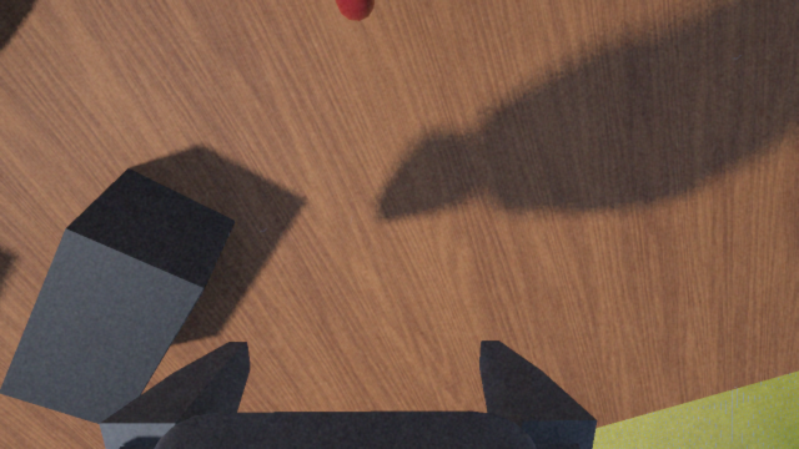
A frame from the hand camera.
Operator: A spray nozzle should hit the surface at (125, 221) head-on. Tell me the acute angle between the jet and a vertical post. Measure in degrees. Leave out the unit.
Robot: 90
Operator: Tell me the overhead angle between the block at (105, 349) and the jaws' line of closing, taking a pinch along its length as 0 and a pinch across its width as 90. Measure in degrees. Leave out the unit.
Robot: 56
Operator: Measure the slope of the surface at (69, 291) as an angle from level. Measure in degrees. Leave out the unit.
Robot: 0
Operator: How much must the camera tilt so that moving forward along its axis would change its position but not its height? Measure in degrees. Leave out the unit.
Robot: 59
